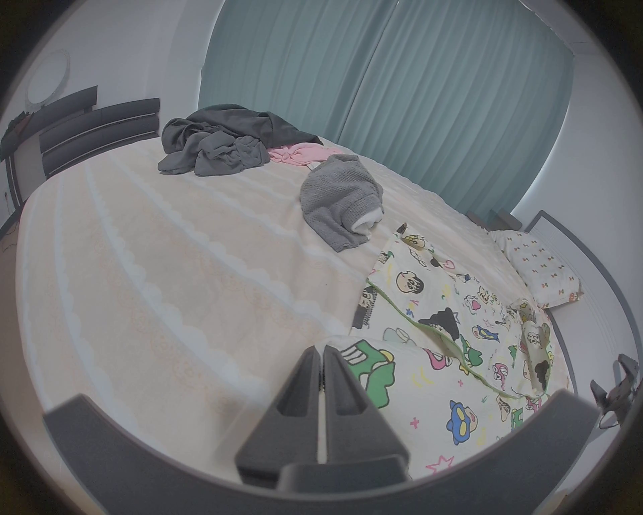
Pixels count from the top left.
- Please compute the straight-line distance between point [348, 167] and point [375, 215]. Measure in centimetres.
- About 8.3 centimetres, straight-line.
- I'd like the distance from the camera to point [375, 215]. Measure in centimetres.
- Maybe 24.4 centimetres.
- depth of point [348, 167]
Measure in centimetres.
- I'd say 24.3 centimetres.
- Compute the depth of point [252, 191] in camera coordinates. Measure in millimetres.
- I'd say 270 millimetres.
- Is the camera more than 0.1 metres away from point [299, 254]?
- yep
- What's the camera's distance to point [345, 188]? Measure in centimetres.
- 23.0 centimetres.
